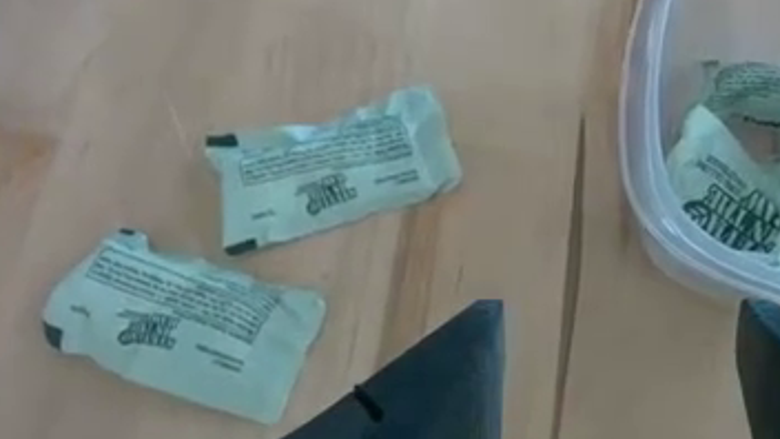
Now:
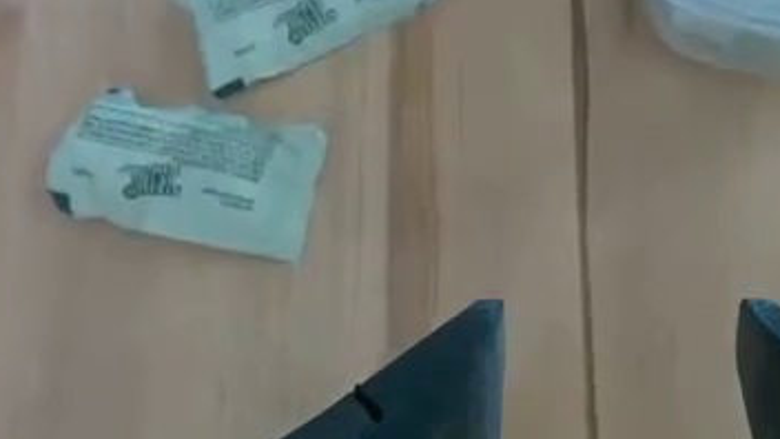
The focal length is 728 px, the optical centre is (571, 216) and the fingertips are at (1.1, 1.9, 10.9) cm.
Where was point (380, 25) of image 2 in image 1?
[393, 208]
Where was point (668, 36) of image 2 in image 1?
[656, 261]
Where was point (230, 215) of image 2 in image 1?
[217, 373]
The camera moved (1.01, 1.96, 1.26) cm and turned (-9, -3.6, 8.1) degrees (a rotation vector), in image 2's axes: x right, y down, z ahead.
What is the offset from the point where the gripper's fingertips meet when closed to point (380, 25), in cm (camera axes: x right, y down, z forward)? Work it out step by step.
Same point in image 1: (393, 208)
Lens distortion: small
With the camera's turn undone = (393, 208) rotated by (9, 3.6, -8.1) degrees = (432, 116)
Parallax in y = 116 − 25 = 91 px
Pixels from centre = 116 − 216 = -100 px
Depth = (focal length × move down − pixels from centre × move ahead) ÷ parallax = (728 × 1.96 − (-100) × 1.26) ÷ 91 = (1426.88 − (-126)) ÷ 91 = 1552.88 ÷ 91 = 17.1 cm
Right of the camera = (x − centre x) × depth ÷ focal length = (380 − 571) × 17.1 ÷ 728 = -4.5 cm
Down from the camera = (y − centre y) × depth ÷ focal length = (25 − 216) × 17.1 ÷ 728 = -4.5 cm
Offset = (right, down, depth) − fingertips = (-4.5, -4.5, 17.1) − (1.1, 1.9, 10.9) = (-5.6, -6.4, 6.2) cm
Between the fingers? no
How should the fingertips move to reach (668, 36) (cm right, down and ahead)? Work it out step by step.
Same point in image 1: (656, 261)
Lens distortion: small
With the camera's turn undone = (656, 261) rotated by (9, 3.6, -8.1) degrees = (701, 131)
Parallax in y = 131 − 36 = 95 px
Pixels from centre = 131 − 216 = -85 px
Depth = (focal length × move down − pixels from centre × move ahead) ÷ parallax = (728 × 1.96 − (-85) × 1.26) ÷ 95 = (1426.88 − (-107.1)) ÷ 95 = 1533.98 ÷ 95 = 16.1 cm
Right of the camera = (x − centre x) × depth ÷ focal length = (668 − 571) × 16.1 ÷ 728 = 2.1 cm
Down from the camera = (y − centre y) × depth ÷ focal length = (36 − 216) × 16.1 ÷ 728 = -4.0 cm
Offset = (right, down, depth) − fingertips = (2.1, -4.0, 16.1) − (1.1, 1.9, 10.9) = (1.0, -5.9, 5.2) cm
Between the fingers? no
